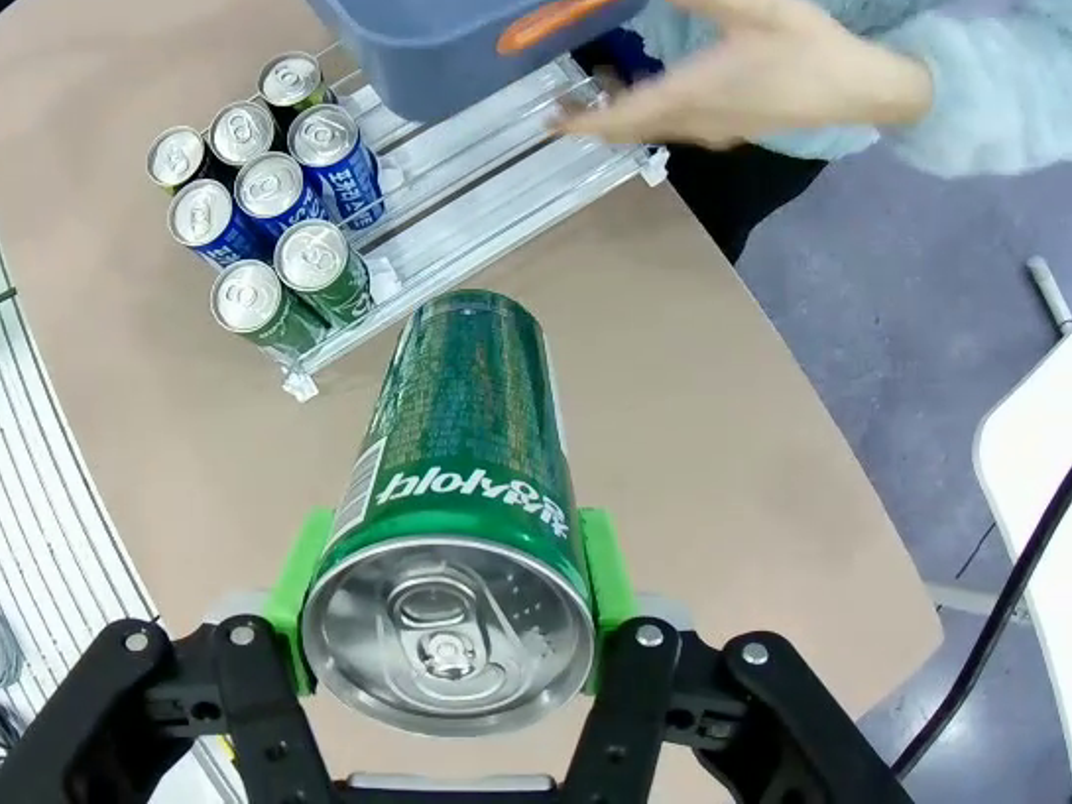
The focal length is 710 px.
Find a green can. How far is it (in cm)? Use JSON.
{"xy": [447, 622], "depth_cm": 10.7}
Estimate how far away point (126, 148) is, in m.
0.668
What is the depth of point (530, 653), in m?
0.109
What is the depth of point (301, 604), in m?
0.109
